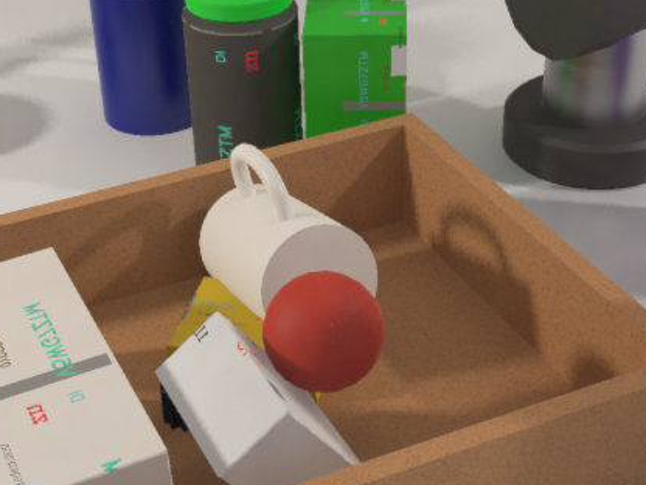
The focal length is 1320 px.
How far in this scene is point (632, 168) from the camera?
0.92 meters

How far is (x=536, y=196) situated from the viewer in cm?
92.0

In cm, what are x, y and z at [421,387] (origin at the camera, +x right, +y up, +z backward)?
(5.5, -8.2, -74.2)

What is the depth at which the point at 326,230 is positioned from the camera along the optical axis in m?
0.71

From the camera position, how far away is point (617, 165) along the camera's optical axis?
2.990 ft

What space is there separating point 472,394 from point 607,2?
27.7cm

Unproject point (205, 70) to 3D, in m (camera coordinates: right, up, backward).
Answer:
(-0.078, 0.115, -0.885)

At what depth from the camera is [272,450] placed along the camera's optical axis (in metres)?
0.60

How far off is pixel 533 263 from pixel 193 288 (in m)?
0.22

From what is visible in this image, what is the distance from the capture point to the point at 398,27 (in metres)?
0.85

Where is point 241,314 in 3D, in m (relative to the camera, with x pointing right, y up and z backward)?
(-0.047, -0.041, -0.757)

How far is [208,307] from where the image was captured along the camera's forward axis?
76.4cm

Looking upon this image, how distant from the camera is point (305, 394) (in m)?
0.69

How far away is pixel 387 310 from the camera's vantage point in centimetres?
80.6
